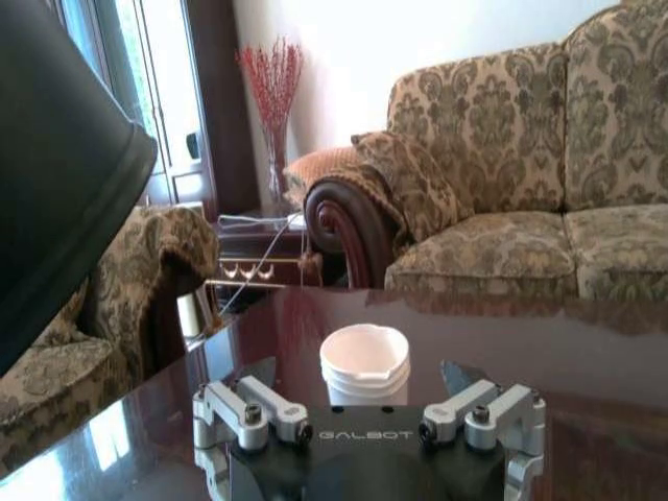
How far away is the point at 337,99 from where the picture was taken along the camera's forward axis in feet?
7.038

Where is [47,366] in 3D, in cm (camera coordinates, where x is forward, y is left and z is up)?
(75.8, 64.6, -18.8)

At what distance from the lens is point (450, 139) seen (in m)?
1.528

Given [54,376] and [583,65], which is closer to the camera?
[54,376]

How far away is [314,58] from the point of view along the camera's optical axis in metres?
2.175

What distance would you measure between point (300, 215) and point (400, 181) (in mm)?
536

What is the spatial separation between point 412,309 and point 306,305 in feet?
0.694

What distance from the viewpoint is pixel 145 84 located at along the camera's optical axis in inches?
91.18

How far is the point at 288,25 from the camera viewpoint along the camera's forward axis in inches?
87.52

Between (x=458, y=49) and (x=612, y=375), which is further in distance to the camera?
(x=458, y=49)

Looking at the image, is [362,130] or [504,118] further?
[362,130]

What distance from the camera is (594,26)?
4.271ft

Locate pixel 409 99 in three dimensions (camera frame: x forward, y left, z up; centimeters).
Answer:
(162.6, -35.6, 56.1)

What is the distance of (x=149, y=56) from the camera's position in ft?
7.415

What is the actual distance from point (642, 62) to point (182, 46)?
2297mm

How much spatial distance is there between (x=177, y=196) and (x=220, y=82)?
25.82 inches

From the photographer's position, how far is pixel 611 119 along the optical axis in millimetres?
1251
